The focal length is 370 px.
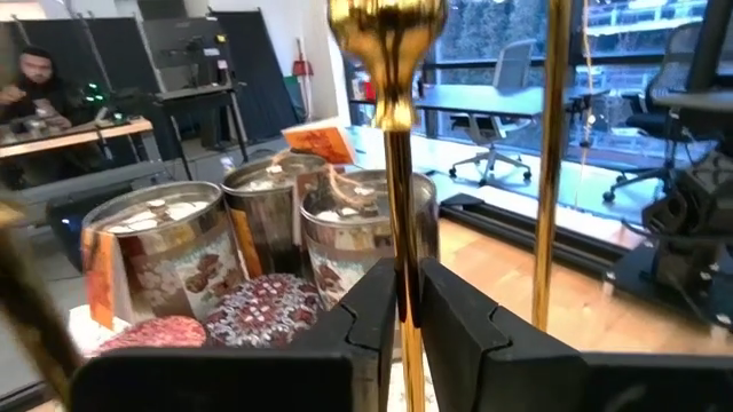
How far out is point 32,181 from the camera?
2699 mm

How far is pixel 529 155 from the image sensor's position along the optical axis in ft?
10.691

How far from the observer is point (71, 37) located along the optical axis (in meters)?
3.456

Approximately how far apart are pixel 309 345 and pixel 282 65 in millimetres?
5493

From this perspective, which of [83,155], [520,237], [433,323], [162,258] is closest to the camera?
[433,323]

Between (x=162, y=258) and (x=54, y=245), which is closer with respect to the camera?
(x=162, y=258)

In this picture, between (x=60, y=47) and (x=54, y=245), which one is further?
(x=60, y=47)

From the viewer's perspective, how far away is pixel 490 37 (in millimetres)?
3466

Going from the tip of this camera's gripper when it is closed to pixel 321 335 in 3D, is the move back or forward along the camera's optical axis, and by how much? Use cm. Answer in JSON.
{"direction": "back", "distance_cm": 4.8}

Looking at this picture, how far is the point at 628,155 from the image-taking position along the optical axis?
109.13 inches

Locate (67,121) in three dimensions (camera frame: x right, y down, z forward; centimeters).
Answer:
(-232.2, -67.4, 280.8)

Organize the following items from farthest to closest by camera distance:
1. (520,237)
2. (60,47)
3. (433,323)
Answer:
(60,47), (520,237), (433,323)

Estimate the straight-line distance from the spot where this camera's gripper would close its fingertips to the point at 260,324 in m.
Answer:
0.114

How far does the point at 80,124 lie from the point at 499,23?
3651 mm

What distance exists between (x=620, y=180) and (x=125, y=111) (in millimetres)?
3804

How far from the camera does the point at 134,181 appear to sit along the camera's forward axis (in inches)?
106.19

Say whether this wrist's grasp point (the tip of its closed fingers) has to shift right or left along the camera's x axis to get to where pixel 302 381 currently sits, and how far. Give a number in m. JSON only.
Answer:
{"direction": "left", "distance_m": 0.017}

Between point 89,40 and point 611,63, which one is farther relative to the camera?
point 89,40

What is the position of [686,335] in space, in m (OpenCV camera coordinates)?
(0.338, 0.135, 0.392)

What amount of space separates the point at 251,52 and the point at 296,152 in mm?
4779

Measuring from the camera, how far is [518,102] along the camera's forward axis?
2037mm

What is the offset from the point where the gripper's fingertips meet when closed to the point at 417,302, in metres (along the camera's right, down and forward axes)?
(0.003, 0.006, -0.009)

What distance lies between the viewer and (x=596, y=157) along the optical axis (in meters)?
2.929

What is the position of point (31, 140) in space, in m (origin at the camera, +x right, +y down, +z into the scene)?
(-2.397, -0.493, 2.597)

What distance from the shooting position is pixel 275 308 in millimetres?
203

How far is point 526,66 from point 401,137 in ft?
10.904

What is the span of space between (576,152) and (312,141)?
2.801 meters
